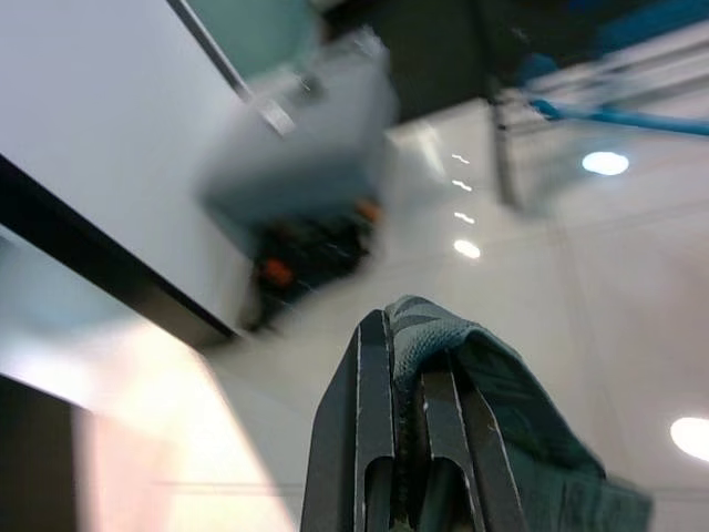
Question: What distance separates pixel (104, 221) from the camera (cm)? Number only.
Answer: 95.1

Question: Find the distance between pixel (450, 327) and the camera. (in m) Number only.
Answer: 0.085

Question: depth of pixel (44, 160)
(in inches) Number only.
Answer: 34.4

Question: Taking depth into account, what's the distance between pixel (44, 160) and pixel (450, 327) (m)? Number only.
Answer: 1.031

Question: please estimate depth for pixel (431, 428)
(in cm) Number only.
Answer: 6.9

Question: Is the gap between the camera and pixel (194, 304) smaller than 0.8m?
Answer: No

